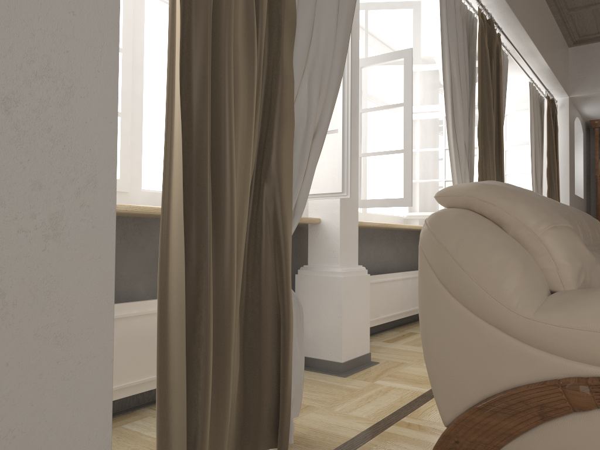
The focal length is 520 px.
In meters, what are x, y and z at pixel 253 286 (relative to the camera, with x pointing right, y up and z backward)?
(-0.14, -0.19, -1.60)

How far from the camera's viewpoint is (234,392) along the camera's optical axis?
4.98ft

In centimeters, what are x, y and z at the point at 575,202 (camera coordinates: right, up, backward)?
(326, 27, -614)

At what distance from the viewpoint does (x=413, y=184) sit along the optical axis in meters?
4.59

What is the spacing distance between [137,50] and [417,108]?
285 centimetres

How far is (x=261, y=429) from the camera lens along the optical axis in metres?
1.58

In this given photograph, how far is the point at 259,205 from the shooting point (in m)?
1.60

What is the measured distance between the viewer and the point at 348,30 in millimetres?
2080

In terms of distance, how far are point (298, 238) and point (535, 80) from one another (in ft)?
11.7

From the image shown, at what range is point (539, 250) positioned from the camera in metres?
1.58

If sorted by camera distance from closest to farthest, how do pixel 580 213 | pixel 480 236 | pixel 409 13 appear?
pixel 480 236 → pixel 580 213 → pixel 409 13

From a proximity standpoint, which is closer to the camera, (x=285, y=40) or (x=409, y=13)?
(x=285, y=40)

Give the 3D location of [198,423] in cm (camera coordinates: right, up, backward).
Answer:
(-25, -49, -128)

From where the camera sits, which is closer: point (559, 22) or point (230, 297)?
point (230, 297)

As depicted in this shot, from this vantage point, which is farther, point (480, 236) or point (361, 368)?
point (361, 368)

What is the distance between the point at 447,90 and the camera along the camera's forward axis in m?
3.06

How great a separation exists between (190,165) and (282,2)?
2.18ft

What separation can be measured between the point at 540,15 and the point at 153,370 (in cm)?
431

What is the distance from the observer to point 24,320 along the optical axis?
0.85m

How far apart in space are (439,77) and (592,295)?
3936mm

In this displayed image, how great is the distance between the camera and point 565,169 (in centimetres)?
579

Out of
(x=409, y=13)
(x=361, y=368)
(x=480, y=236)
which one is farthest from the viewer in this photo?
(x=409, y=13)

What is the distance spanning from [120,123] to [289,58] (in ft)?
2.93
